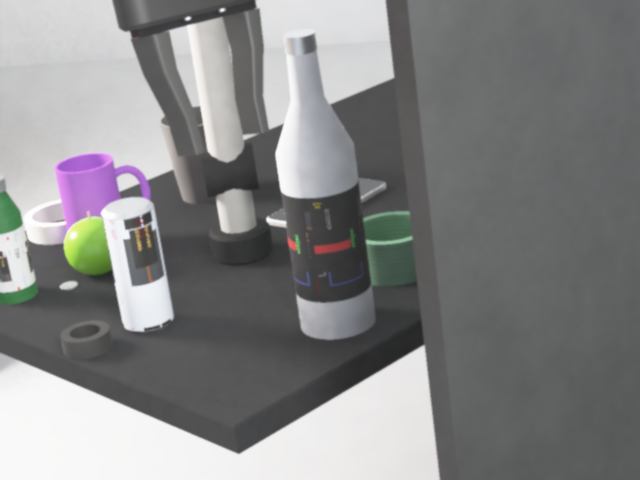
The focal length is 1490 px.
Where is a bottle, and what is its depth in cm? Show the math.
Position in the image: (322, 204)
Endpoints: (297, 30), (341, 337)
Span in pixels = sqrt((341 - 297)**2 + (337 - 30)**2) = 310 px
Real span ~ 30.5 cm
Depth = focal length * real span / span in pixels = 1490 * 30.5 / 310 = 146.6 cm
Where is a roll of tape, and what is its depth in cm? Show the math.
Position in the image: (86, 339)
Endpoints: (62, 344), (110, 335)
Span in pixels = sqrt((110 - 62)**2 + (344 - 335)**2) = 49 px
Real span ~ 4.9 cm
Depth = focal length * real span / span in pixels = 1490 * 4.9 / 49 = 149.0 cm
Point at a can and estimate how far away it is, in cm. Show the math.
Position in the image: (138, 265)
Endpoints: (125, 198), (150, 332)
Span in pixels = sqrt((150 - 125)**2 + (332 - 198)**2) = 136 px
Real span ~ 14.0 cm
Depth = focal length * real span / span in pixels = 1490 * 14.0 / 136 = 153.4 cm
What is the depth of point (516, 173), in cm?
110.1
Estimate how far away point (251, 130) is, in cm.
114.2
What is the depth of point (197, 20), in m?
1.101
